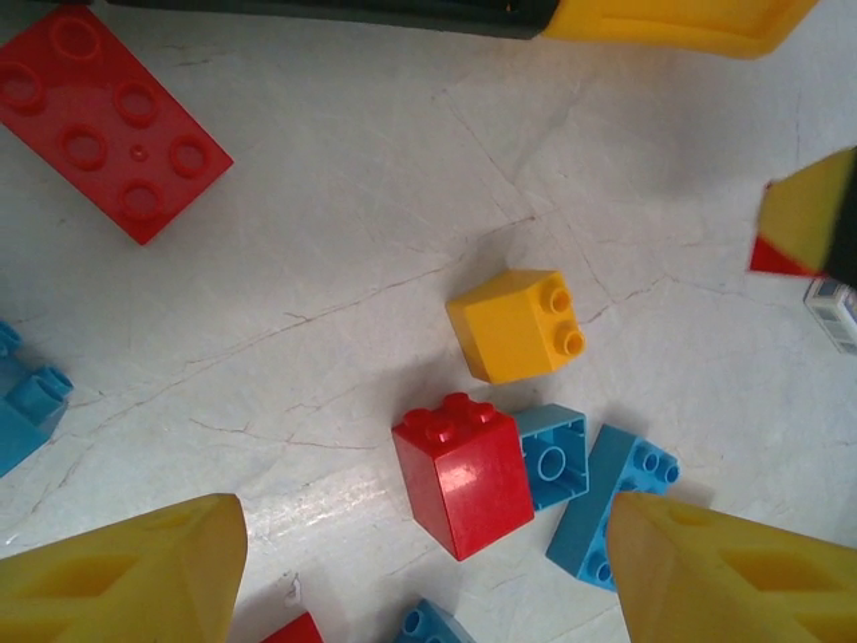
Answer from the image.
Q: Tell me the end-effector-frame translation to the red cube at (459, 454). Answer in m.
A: right: 0.011 metres / down: 0.035 metres / forward: 0.060 metres
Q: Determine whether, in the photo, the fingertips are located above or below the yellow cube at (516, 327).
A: below
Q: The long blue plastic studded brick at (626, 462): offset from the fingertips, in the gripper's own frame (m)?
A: right: 0.084 metres / down: 0.075 metres / forward: 0.101 metres
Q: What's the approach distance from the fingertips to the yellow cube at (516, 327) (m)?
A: 0.091 metres
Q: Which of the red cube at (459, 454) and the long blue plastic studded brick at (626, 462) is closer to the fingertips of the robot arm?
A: the red cube
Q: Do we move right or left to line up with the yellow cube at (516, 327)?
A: right
